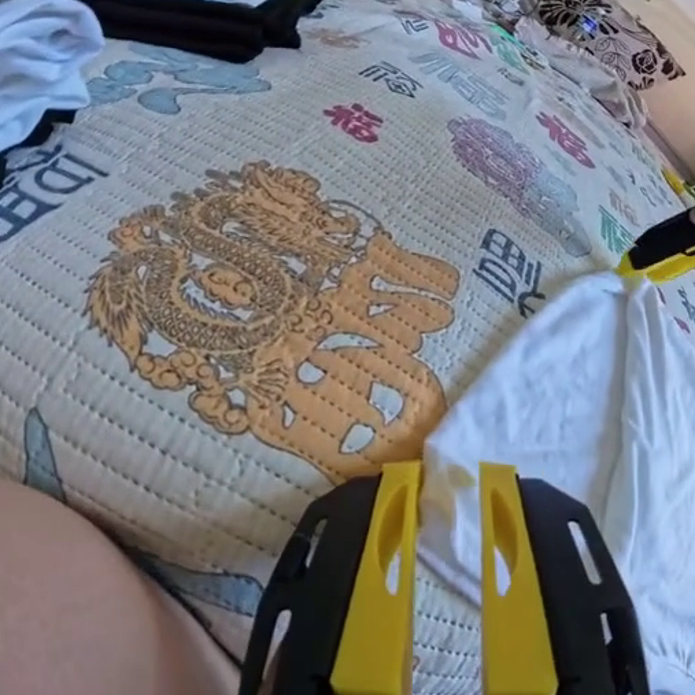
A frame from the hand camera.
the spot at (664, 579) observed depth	19cm
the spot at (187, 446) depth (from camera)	14cm
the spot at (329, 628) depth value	6cm
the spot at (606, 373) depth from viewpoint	26cm
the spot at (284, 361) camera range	18cm
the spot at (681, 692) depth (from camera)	14cm
